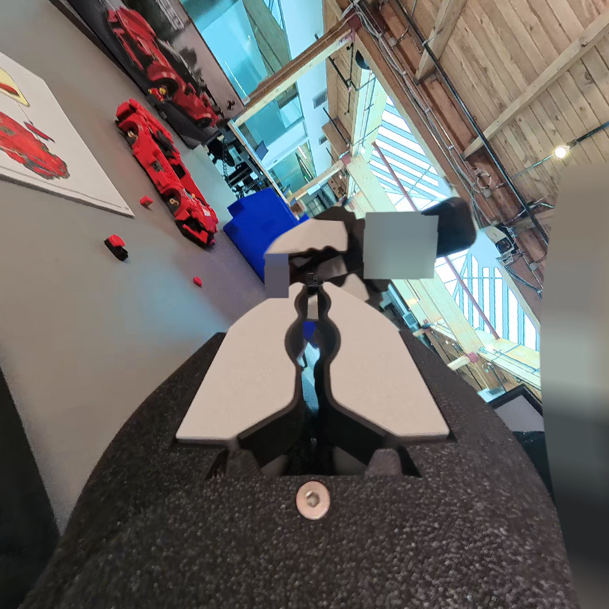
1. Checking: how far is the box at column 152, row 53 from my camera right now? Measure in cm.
50.0 centimetres
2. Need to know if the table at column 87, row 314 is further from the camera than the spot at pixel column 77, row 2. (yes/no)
No
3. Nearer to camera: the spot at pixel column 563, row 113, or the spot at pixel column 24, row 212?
The spot at pixel column 24, row 212
